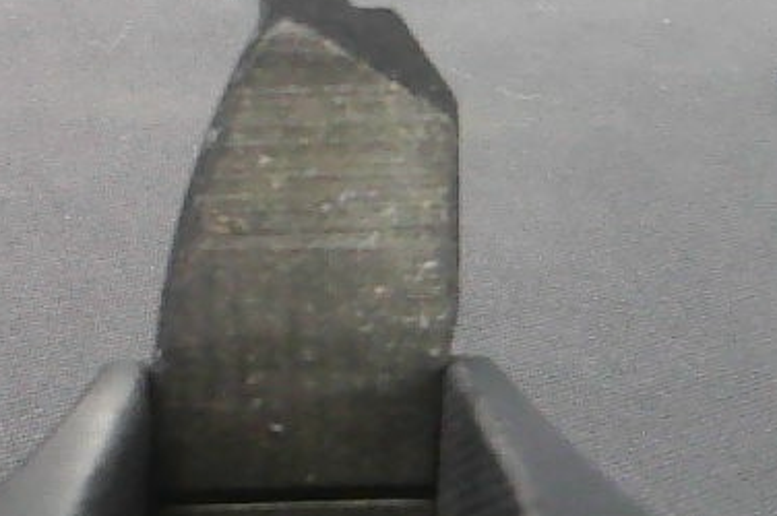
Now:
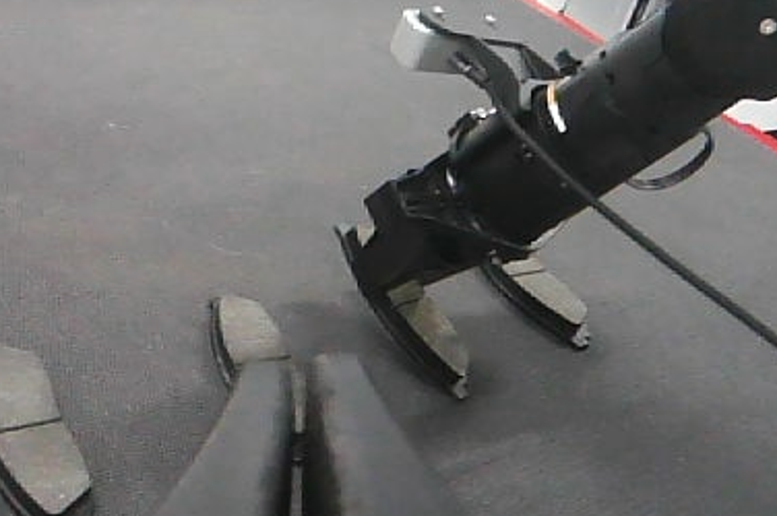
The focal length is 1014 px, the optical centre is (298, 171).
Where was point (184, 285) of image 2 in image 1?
[472, 133]
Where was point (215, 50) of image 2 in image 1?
out of view
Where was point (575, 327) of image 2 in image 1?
out of view
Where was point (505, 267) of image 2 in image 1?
out of view
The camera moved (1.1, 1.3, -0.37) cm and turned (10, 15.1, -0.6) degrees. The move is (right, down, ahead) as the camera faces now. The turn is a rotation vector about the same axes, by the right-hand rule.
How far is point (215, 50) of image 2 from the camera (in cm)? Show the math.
In image 1: out of view, so can't triangulate
Depth by eye ≈ 85.0 cm
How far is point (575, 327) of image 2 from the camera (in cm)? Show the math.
In image 1: out of view, so can't triangulate
Depth by eye ≈ 59.8 cm
